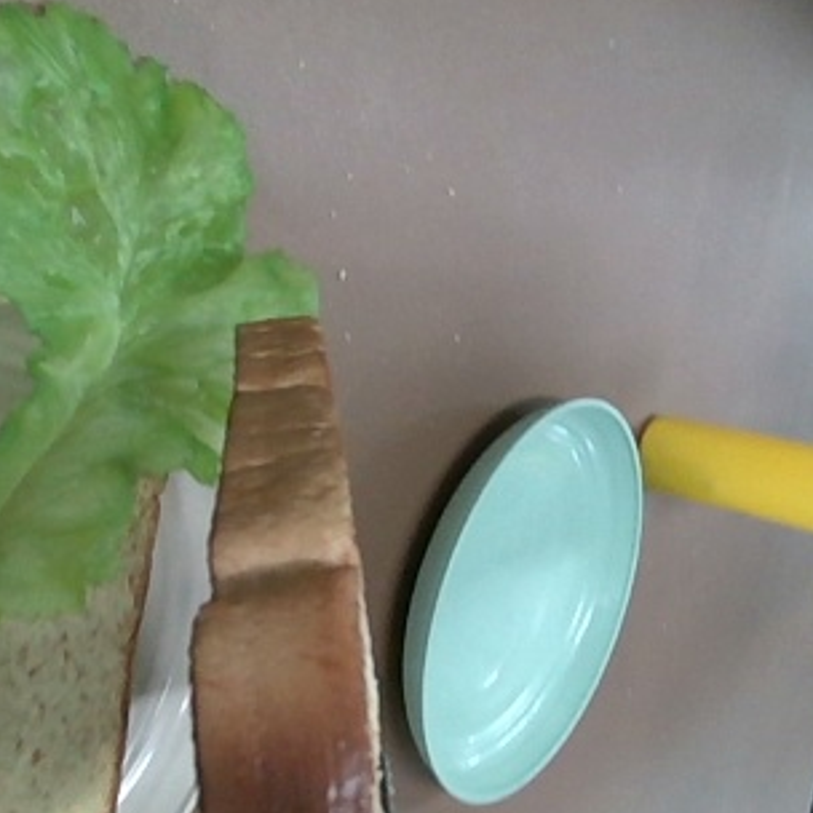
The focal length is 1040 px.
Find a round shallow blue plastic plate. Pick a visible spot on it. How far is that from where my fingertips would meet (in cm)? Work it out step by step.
Where the fingertips would meet: pixel (317, 812), depth ≈ 16.4 cm
Round shallow blue plastic plate: pixel (525, 576), depth ≈ 52.6 cm
Ahead = object depth − fingertip depth = 52.6 − 16.4 = 36.2 cm
Right of the fingertips ≈ 8.2 cm
Down from the fingertips ≈ 1.7 cm
Straight-line distance = √(ahead² + right² + down²) = √(36.2² + 8.2² + 1.7²) = 37.2 cm
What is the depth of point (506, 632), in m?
0.522
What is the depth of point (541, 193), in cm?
46.9
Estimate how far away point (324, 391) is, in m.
0.157
